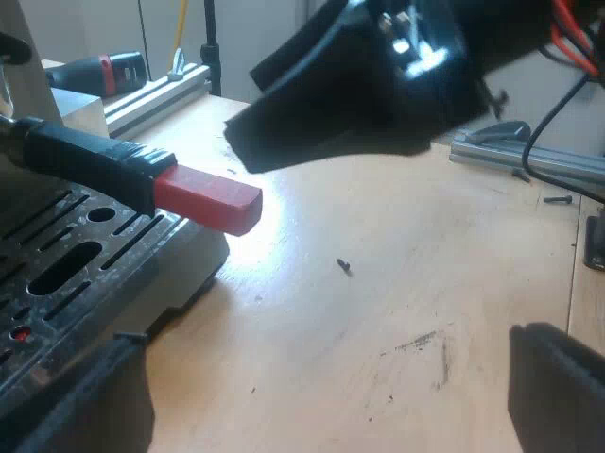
**I'd like to know which is nearer the camera: the tray at (76, 274) or the small screw at (343, 266). Return JSON.**
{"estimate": "tray"}

**Which one is less deep in the scene, the spot at pixel (135, 272) or the spot at pixel (354, 38)? Return JSON.**
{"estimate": "spot at pixel (354, 38)"}

**What's the z-distance of the aluminium rail at (156, 95) from the camera (centimetres)? Return JSON.**
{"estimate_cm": 66.0}

**Checking: how far is the spot at pixel (57, 15) from my camera right now (centimetres)? Return JSON.**
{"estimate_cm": 131.1}

**Please tell me the depth of the wooden table at (379, 311) as seen from the camera. Measure in centimetres. Return JSON.**
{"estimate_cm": 42.0}

**Report the point-to-point distance between the small screw at (343, 266) and the wooden table at (379, 311). Measure in centimetres. Return JSON.**
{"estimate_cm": 5.7}

**how far away is the spot at pixel (95, 41) from the camera in this shot
Measure in centimetres. Return JSON.**
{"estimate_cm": 130.6}

